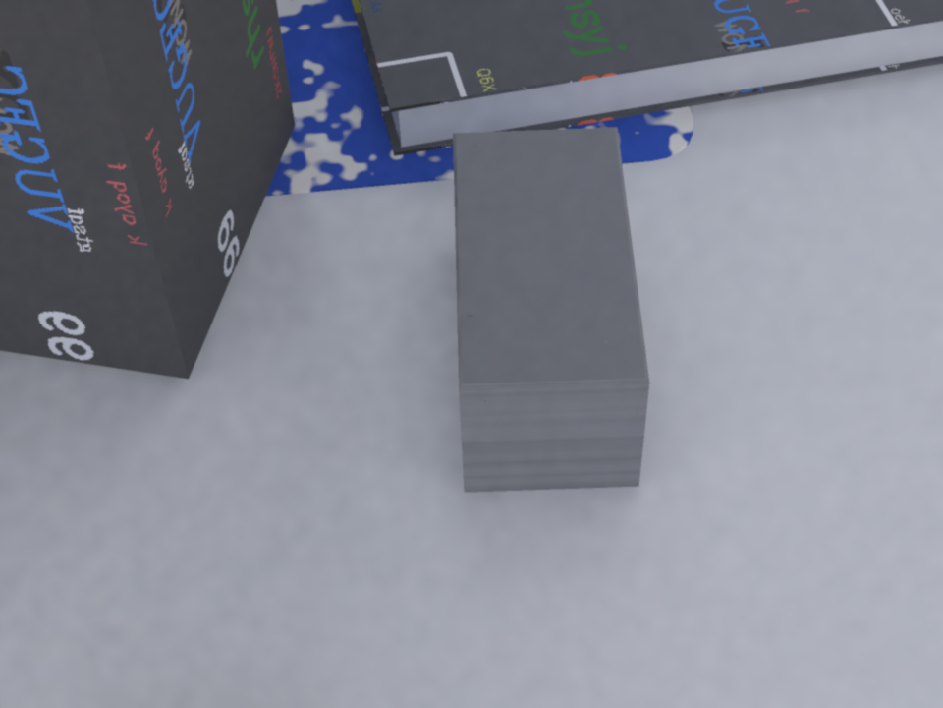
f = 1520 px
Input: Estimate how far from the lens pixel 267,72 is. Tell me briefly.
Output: Around 31.8 centimeters.
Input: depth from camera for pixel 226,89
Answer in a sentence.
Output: I'd say 29.4 centimeters.
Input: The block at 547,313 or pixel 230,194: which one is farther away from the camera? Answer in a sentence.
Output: Pixel 230,194 is more distant.
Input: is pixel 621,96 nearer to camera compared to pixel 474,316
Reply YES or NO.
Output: NO
